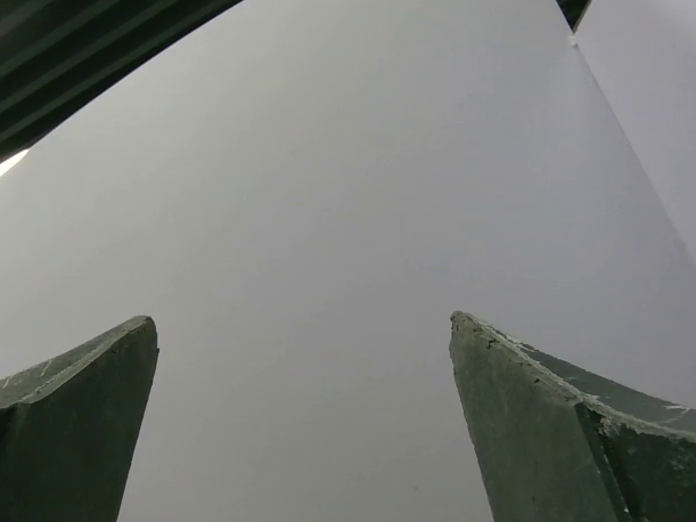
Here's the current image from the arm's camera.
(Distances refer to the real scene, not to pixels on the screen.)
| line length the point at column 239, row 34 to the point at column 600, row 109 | 52.0 cm. |
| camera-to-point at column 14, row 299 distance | 86.0 cm. |
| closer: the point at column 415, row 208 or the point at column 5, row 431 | The point at column 5, row 431. |
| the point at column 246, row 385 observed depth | 75.8 cm. |
